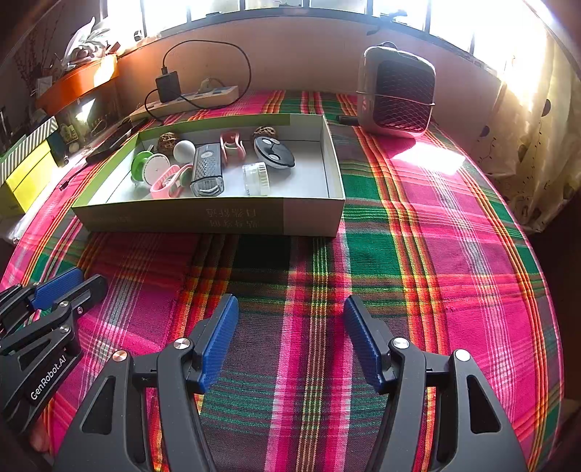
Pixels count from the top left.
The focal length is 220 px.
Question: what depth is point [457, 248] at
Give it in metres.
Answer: Roughly 0.150 m.

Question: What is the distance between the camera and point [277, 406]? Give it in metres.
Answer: About 0.090 m.

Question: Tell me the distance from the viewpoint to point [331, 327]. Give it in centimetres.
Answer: Approximately 11.7 cm.

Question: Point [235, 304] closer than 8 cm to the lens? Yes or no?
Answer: No.

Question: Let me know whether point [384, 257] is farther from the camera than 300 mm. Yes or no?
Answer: No.

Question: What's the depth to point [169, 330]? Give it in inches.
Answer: Somewhere near 4.5 in.

